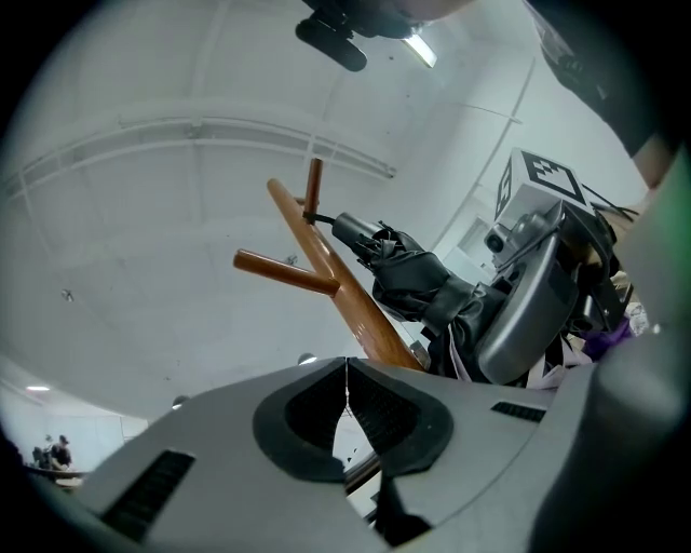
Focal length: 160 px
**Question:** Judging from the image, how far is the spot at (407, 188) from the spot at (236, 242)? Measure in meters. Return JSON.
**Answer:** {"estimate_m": 2.94}

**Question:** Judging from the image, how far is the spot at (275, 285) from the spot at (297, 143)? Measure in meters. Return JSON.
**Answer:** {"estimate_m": 2.29}

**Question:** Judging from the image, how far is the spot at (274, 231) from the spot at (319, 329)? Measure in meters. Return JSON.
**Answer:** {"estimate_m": 2.91}

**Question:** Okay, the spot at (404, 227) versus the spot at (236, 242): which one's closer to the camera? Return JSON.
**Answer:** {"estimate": "spot at (236, 242)"}

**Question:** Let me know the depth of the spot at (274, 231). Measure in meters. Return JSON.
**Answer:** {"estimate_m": 2.20}

